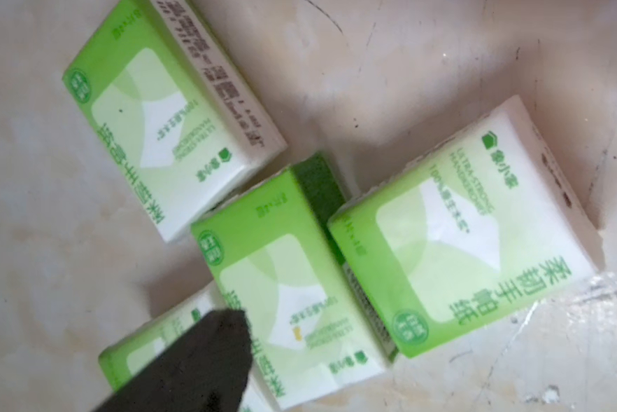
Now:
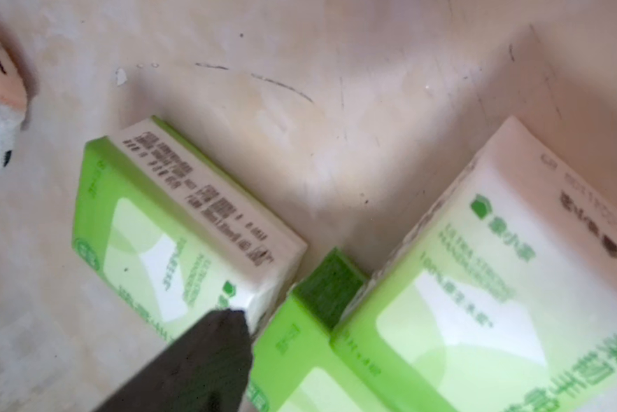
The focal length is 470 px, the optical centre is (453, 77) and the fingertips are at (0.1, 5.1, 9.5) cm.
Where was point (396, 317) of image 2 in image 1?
[395, 210]
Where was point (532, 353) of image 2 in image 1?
[491, 260]
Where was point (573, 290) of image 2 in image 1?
[537, 219]
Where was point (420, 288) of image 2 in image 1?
[423, 191]
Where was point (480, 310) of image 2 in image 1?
[464, 217]
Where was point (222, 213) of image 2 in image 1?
[228, 93]
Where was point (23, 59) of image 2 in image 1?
out of view
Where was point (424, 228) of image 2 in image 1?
[438, 149]
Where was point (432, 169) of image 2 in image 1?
[423, 118]
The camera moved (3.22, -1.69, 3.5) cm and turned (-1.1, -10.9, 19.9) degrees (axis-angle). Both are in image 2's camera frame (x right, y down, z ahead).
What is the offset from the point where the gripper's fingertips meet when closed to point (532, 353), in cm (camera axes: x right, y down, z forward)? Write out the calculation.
In image 1: (491, 260)
Lens distortion: small
With the camera's turn undone = (491, 260) rotated by (1.1, 10.9, -19.9) degrees = (643, 218)
Disparity in y = 218 - 353 = -135 px
Pixels from centre = 218 - 77 = 141 px
Depth = (focal length * move down - pixels from centre * move ahead) / disparity = (470 * (-1.69) - 141 * 3.5) / (-135) = (-794.3 - 493.5) / (-135) = -1287.8 / (-135) = 9.5 cm
Right of the camera ~ 1.6 cm
Down from the camera ~ 5.2 cm
From the fingertips = (right, down, depth) - fingertips = (1.6, 5.2, 9.5) - (0.1, 5.1, 9.5) = (1.5, 0.1, 0.0) cm
Between the fingers? yes
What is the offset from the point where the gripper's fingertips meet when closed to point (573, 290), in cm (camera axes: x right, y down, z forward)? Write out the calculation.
In image 1: (537, 219)
Lens distortion: small
With the camera's turn undone = (537, 219) rotated by (1.1, 10.9, -19.9) degrees = (677, 163)
Disparity in y = 163 - 290 = -127 px
Pixels from centre = 163 - 77 = 86 px
Depth = (focal length * move down - pixels from centre * move ahead) / disparity = (470 * (-1.69) - 86 * 3.5) / (-127) = (-794.3 - 301) / (-127) = -1095.3 / (-127) = 8.6 cm
Right of the camera ~ 2.2 cm
Down from the camera ~ 3.6 cm
From the fingertips = (right, down, depth) - fingertips = (2.2, 3.6, 8.6) - (0.1, 5.1, 9.5) = (2.1, -1.5, -0.9) cm
Between the fingers? maybe
